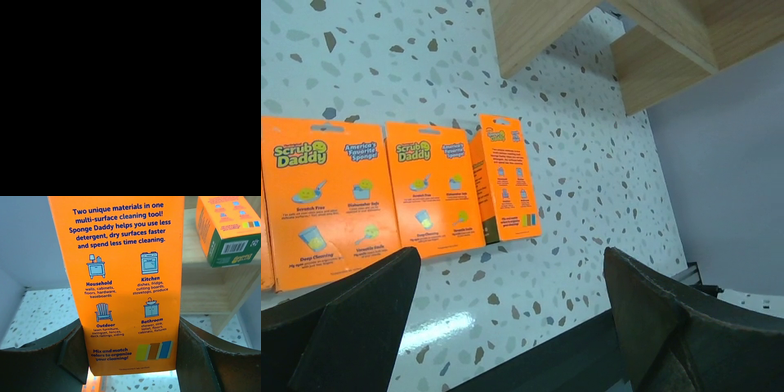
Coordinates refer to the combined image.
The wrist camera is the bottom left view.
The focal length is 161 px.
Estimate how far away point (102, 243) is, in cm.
8.0
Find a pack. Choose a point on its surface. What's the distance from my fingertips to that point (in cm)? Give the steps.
Where the fingertips would meet: pixel (132, 315), depth ≈ 14.9 cm
Pack: pixel (127, 277), depth ≈ 8.6 cm
Ahead = object depth - fingertip depth = 8.6 - 14.9 = -6.3 cm
Right of the fingertips ≈ -0.2 cm
Down from the fingertips ≈ -2.8 cm
Straight-line distance = √(ahead² + right² + down²) = √((-6.3)² + (-0.2)² + (-2.8)²) = 6.9 cm
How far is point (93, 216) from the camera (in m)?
0.075
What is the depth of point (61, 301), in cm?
86.6
